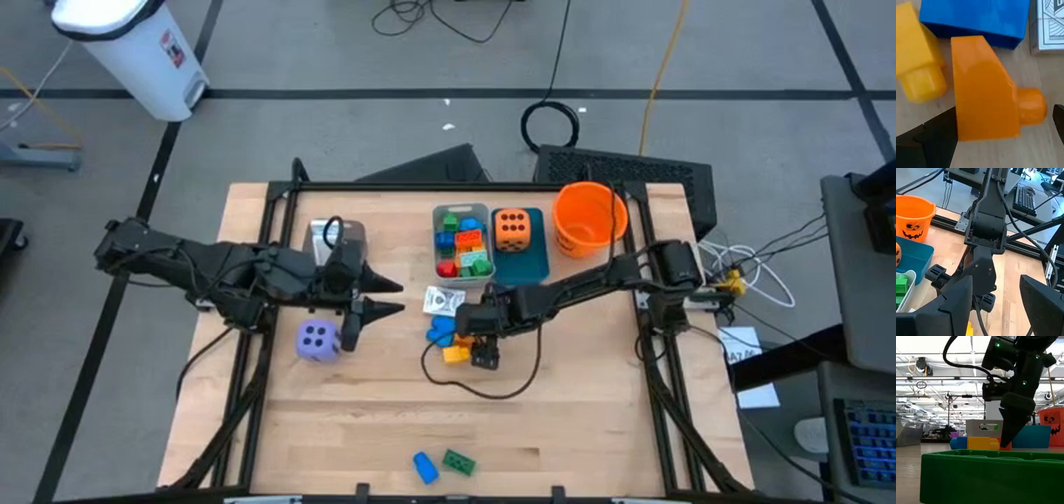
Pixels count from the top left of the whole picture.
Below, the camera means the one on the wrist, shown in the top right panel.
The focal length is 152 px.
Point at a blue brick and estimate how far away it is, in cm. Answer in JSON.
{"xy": [976, 19], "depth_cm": 8.9}
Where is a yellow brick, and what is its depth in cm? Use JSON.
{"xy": [904, 48], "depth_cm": 8.8}
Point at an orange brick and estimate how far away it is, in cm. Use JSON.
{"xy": [983, 88], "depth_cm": 8.5}
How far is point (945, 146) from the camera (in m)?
0.08
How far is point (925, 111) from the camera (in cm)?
11.8
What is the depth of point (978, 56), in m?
0.08
